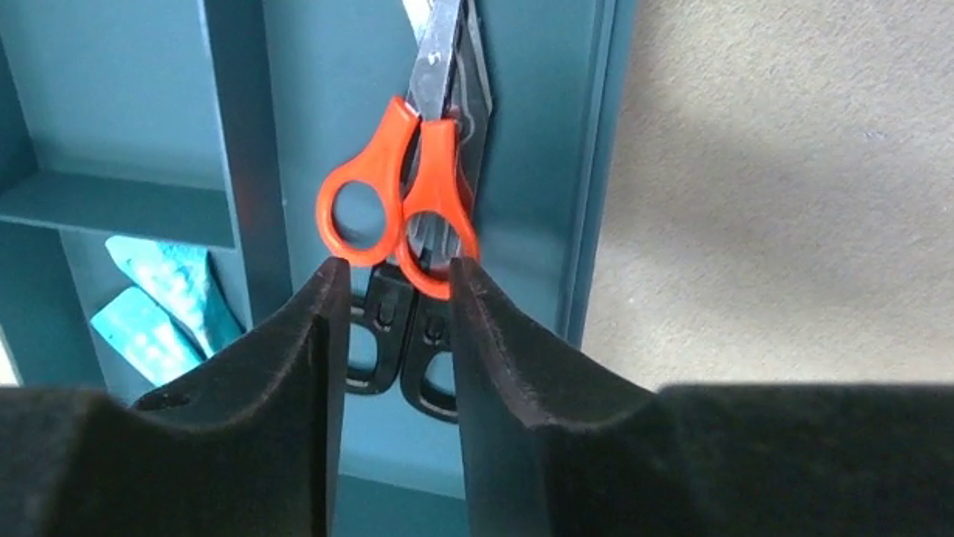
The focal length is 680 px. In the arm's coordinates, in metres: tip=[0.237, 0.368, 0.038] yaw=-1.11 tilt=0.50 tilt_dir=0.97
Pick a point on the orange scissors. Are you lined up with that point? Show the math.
Orange scissors: pixel (373, 169)
Going straight down, the gripper lands at: (418, 232)
Error right in the image ≈ -0.011 m
Error up in the image ≈ 0.017 m
Image right, in the arm's axes = (cos(yaw), sin(yaw)) = (cos(-1.11), sin(-1.11)) = (0.445, -0.896)
Image up, in the arm's axes = (-sin(yaw), cos(yaw)) = (0.896, 0.445)
Move = error right × image right + error up × image up = -0.011 × (0.445, -0.896) + 0.017 × (0.896, 0.445) = (0.010, 0.017) m
Target = tip + move = (0.237, 0.368) + (0.010, 0.017) = (0.247, 0.385) m
Length of the move = √(0.010² + 0.017²) = 0.01972 m
Lined up (within 0.02 m)? 0.01972 < 0.02, so yes
